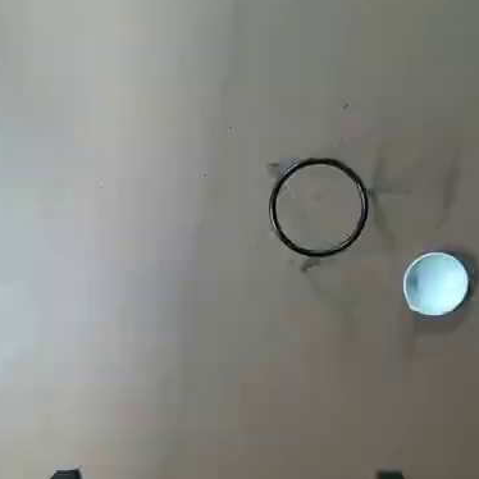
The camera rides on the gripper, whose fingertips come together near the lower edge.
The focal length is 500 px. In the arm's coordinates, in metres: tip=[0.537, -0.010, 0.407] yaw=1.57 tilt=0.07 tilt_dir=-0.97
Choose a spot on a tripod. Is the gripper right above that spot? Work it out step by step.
Tripod: pixel (319, 209)
Spot straight below the gripper: (274, 296)
Gap right in the image ~ 0.049 m
Gap up in the image ~ 0.094 m
Image right, in the arm's axes = (cos(yaw), sin(yaw)) = (cos(1.57), sin(1.57)) = (0.001, 1.000)
Image up, in the arm's axes = (-sin(yaw), cos(yaw)) = (-1.000, 0.001)
Move = gap right * image right + gap up * image up = 0.049 * (0.001, 1.000) + 0.094 * (-1.000, 0.001) = (-0.094, 0.049) m
Target = tip + move = (0.537, -0.010) + (-0.094, 0.049) = (0.443, 0.039) m
Length of the move = sqrt((-0.094)**2 + 0.049**2) = 0.106 m
Lined up (within 0.02 m)? 0.106 >= 0.02, so no
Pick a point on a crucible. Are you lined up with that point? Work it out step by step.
Crucible: pixel (436, 281)
Spot straight below the gripper: (274, 296)
Gap right in the image ~ 0.173 m
Gap up in the image ~ 0.018 m
Image right, in the arm's axes = (cos(yaw), sin(yaw)) = (cos(1.57), sin(1.57)) = (0.001, 1.000)
Image up, in the arm's axes = (-sin(yaw), cos(yaw)) = (-1.000, 0.001)
Move = gap right * image right + gap up * image up = 0.173 * (0.001, 1.000) + 0.018 * (-1.000, 0.001) = (-0.018, 0.173) m
Target = tip + move = (0.537, -0.010) + (-0.018, 0.173) = (0.519, 0.163) m
Length of the move = sqrt((-0.018)**2 + 0.173**2) = 0.174 m
Lined up (within 0.02 m)? 0.174 >= 0.02, so no
